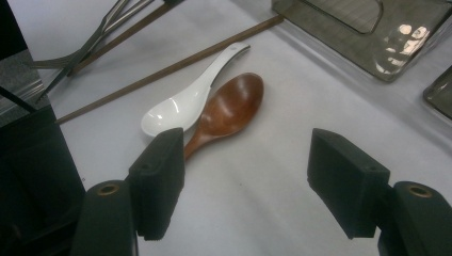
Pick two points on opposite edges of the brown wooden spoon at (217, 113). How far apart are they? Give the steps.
Actual size ≈ 3.5 cm
Endpoints: (207, 102), (236, 132)
Size in pixels = √((236 − 207)² + (132 − 102)²) = 42 px
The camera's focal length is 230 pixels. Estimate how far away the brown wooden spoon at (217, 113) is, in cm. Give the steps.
Distance from the camera = focal length × actual size ÷ size in pixels = 230 × 3.5 ÷ 42 = 19.2 cm
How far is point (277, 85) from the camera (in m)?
0.212
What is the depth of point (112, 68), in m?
0.245
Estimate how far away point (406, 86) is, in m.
0.196
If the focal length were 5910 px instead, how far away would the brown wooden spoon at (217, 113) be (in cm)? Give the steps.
Distance from the camera = focal length × actual size ÷ size in pixels = 5910 × 3.5 ÷ 42 = 492.5 cm
